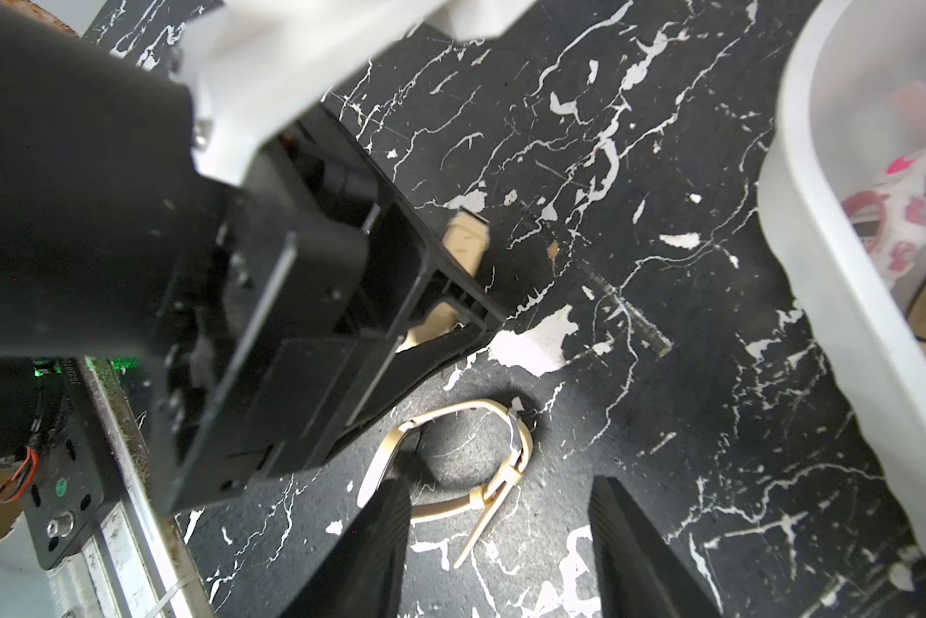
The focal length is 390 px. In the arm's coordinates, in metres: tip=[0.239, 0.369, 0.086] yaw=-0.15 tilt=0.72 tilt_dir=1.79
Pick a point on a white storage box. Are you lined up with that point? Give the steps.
White storage box: at (915, 10)
Where the gripper would land if lowered vertically: (558, 439)
Error right in the image ≈ 0.115 m
Error up in the image ≈ 0.125 m
Image right, in the arm's axes = (cos(yaw), sin(yaw)) = (cos(-0.15), sin(-0.15)) = (0.989, -0.149)
Image up, in the arm's axes = (-sin(yaw), cos(yaw)) = (0.149, 0.989)
Move = error right * image right + error up * image up = 0.115 * (0.989, -0.149) + 0.125 * (0.149, 0.989) = (0.132, 0.106) m
Target = tip + move = (0.239, 0.369) + (0.132, 0.106) = (0.371, 0.475) m
Distance to move = sqrt(0.132^2 + 0.106^2) = 0.169 m
Lined up (within 0.02 m)? 0.169 >= 0.02, so no
